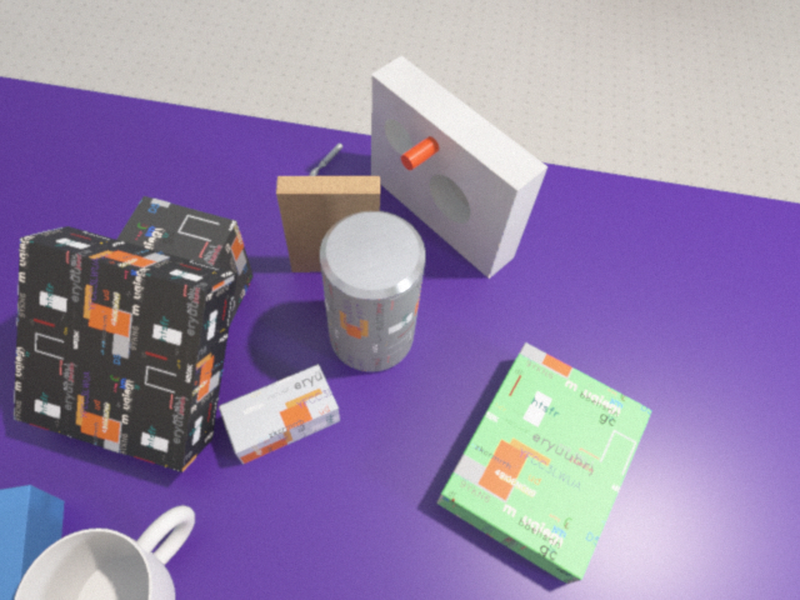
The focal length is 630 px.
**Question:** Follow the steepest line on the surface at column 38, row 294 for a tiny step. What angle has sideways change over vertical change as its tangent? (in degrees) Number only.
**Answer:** 43

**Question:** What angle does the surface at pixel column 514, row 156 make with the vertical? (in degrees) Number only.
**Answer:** 90

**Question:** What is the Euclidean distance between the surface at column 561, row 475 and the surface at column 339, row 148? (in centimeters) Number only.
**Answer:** 34.8

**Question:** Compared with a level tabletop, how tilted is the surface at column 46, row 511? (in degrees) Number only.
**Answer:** 90

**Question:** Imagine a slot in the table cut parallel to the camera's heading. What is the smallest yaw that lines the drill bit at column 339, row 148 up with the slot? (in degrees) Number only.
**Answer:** 29

